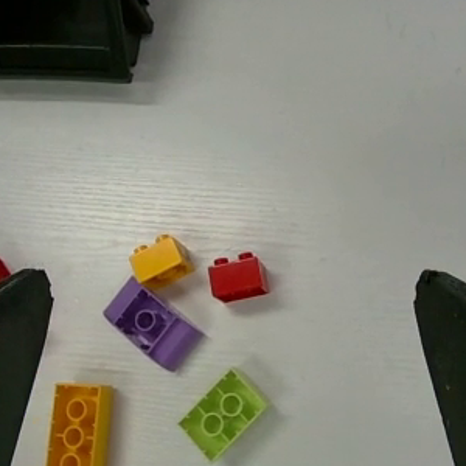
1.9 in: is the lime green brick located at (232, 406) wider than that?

No.

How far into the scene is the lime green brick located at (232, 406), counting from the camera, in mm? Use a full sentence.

The distance between the lens and the lime green brick located at (232, 406) is 366 mm.

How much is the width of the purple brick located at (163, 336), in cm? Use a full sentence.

The estimated width of the purple brick located at (163, 336) is 3.3 cm.

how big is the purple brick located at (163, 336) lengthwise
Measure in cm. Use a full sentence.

The real-world length of the purple brick located at (163, 336) comes to approximately 5.8 cm.

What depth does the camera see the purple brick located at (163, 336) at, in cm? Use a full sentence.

The range from the camera to the purple brick located at (163, 336) is 38.5 cm.

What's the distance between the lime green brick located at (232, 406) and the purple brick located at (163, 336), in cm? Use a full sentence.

From the lime green brick located at (232, 406) to the purple brick located at (163, 336) it is 6.0 cm.

